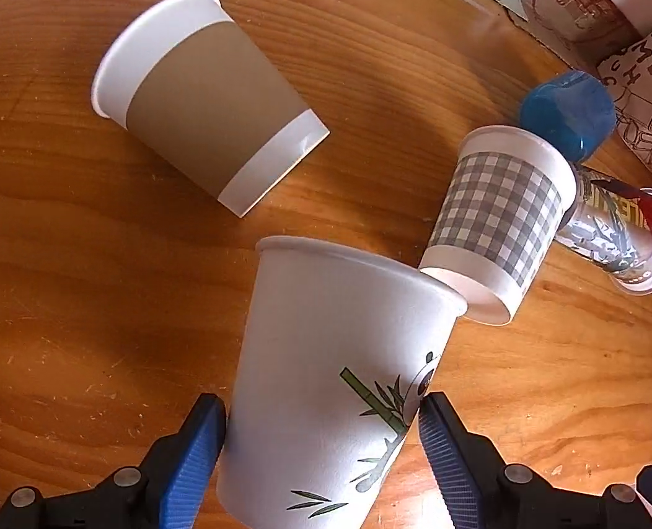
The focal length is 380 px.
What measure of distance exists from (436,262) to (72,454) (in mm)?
181

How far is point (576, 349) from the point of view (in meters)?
0.235

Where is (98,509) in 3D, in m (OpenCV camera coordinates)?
(-0.046, 0.048, 0.055)

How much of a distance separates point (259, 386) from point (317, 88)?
6.77 inches

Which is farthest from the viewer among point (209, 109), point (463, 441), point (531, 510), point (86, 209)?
point (86, 209)

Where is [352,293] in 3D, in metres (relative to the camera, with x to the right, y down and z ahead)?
(0.006, 0.007, 0.091)

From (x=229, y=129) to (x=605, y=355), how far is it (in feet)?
1.041

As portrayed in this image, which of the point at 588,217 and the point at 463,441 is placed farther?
the point at 588,217

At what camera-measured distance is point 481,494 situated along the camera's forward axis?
0.065 metres

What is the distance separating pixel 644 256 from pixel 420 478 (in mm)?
215

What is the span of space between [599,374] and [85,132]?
0.384 metres

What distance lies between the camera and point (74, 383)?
0.424ft

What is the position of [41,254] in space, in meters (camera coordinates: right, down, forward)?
(-0.126, -0.008, 0.136)

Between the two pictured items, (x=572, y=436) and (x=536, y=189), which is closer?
(x=536, y=189)

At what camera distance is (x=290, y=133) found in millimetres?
130

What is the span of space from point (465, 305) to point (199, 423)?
0.268ft

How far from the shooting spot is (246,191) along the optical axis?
0.136m

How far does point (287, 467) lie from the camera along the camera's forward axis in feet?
0.292

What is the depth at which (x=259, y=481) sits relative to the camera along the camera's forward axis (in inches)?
3.56

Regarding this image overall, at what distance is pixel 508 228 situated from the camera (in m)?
0.153

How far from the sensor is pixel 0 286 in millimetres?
125

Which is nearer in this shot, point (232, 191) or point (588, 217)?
point (232, 191)

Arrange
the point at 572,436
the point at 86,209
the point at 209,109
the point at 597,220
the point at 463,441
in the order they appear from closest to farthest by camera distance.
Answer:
the point at 463,441, the point at 209,109, the point at 86,209, the point at 597,220, the point at 572,436
